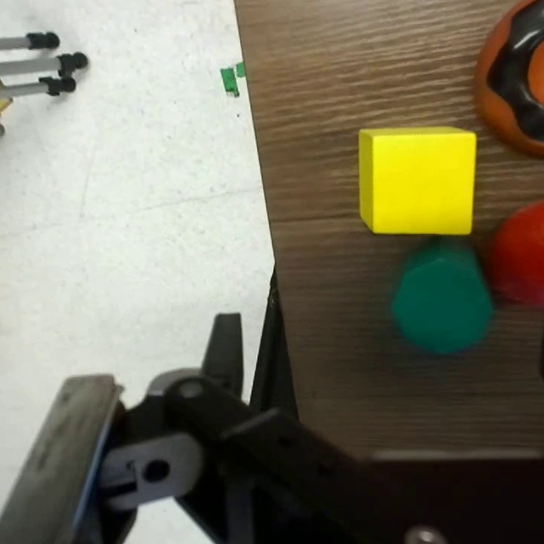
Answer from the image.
Question: In a horizontally flipped, selfie-style version of this photo, is the yellow cube at (418, 161) on the right or left? Answer in JSON.
Answer: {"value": "left"}

Question: Printing this photo line by line beginning at the top, would the green block at (441, 299) start printing later than the yellow cube at (418, 161)? Answer in JSON.
Answer: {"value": "yes"}

Question: In photo terms, if a rope tied to the green block at (441, 299) is pulled leftwards, does the green block at (441, 299) move away from the centre or toward the centre? Answer in JSON.
Answer: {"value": "toward the centre"}

